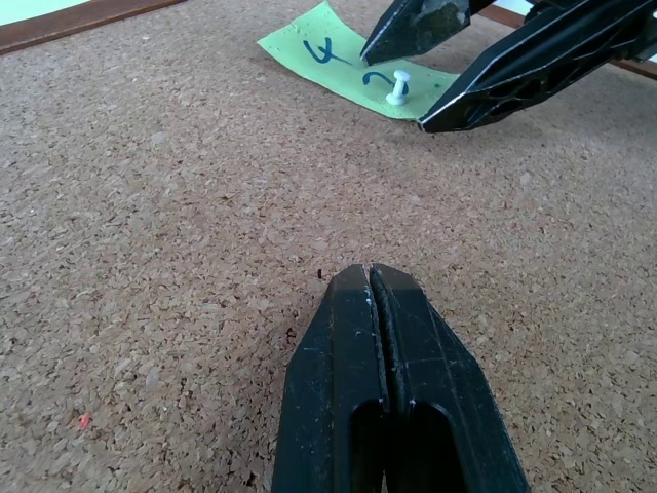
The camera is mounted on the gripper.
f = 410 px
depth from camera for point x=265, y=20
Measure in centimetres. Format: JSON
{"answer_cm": 20.7}
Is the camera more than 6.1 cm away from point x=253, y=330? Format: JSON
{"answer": true}
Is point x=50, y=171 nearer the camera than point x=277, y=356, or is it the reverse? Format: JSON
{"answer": "point x=277, y=356"}
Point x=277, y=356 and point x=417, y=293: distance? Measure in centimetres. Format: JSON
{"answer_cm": 3.7}
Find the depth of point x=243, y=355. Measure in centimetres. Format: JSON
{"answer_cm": 9.5}
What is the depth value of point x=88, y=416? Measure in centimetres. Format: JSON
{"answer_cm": 8.3}
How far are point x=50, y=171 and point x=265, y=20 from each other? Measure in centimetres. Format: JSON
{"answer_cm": 13.7}
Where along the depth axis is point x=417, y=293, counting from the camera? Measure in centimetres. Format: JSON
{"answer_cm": 8.3}
